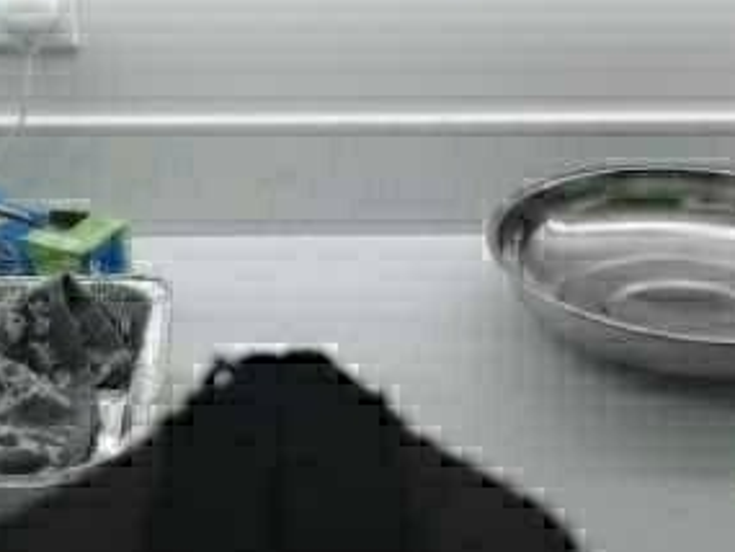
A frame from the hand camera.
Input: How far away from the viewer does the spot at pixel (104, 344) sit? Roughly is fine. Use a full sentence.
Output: Looking through the camera, the spot at pixel (104, 344) is about 108 cm away.
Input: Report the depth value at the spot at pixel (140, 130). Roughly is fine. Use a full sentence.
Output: Along the camera's viewing axis, the spot at pixel (140, 130) is 125 cm out.
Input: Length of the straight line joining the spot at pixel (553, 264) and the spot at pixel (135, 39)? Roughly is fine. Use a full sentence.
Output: The spot at pixel (135, 39) lies at a distance from the spot at pixel (553, 264) of about 35 cm.
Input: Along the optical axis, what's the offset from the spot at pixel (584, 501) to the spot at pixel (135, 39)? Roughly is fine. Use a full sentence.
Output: The additional distance from the camera to the spot at pixel (135, 39), beyond the spot at pixel (584, 501), is 28 cm.
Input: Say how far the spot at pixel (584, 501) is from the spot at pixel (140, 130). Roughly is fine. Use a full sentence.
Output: A straight line from the spot at pixel (584, 501) to the spot at pixel (140, 130) would be 48 cm long.
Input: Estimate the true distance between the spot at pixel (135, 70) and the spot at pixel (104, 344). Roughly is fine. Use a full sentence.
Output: Taking depth into account, the spot at pixel (135, 70) and the spot at pixel (104, 344) are 25 cm apart.
